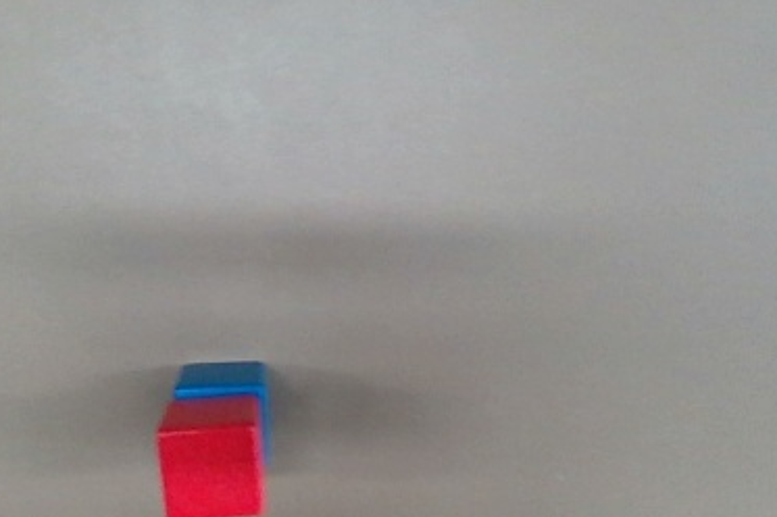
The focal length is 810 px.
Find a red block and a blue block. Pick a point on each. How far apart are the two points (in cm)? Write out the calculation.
Red block: pixel (207, 436), depth ≈ 38.7 cm
Blue block: pixel (198, 378), depth ≈ 45.6 cm
Gap in the image plane ≈ 2.7 cm
Depth gap = 45.6 - 38.7 = 6.9 cm
Distance = √(gap in the image plane² + depth gap²) = √(2.7² + 6.9²) = 7.4 cm
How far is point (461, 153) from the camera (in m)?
0.455
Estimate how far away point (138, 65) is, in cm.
44.2
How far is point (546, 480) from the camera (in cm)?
50.1
